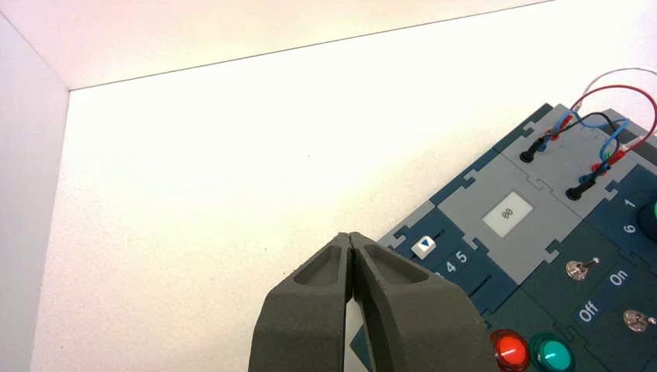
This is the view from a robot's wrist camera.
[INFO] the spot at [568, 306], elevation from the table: 75 millimetres.
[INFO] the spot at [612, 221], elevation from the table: 72 millimetres.
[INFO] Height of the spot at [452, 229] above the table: 78 millimetres.
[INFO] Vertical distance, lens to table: 388 millimetres.
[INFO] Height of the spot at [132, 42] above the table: 64 millimetres.
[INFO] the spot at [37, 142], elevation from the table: 43 millimetres.
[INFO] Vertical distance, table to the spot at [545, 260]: 75 millimetres.
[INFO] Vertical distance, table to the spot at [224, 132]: 0 millimetres.
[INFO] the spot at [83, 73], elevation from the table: 31 millimetres.
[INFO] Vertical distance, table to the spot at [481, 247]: 76 millimetres.
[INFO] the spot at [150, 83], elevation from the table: 0 millimetres.
